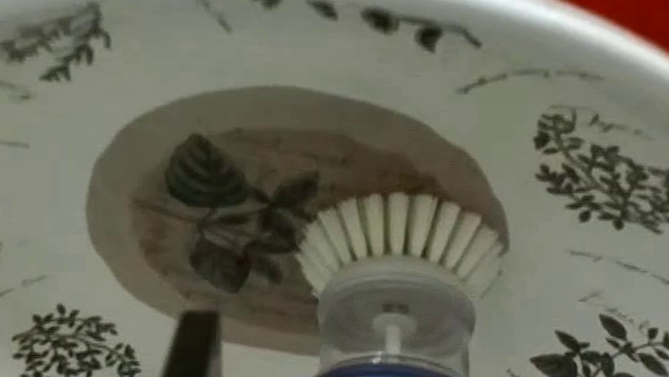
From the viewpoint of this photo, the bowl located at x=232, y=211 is 301 mm away.
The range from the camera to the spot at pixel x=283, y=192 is 292 mm.
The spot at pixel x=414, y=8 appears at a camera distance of 161 mm.
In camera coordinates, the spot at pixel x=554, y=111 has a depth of 243 mm.
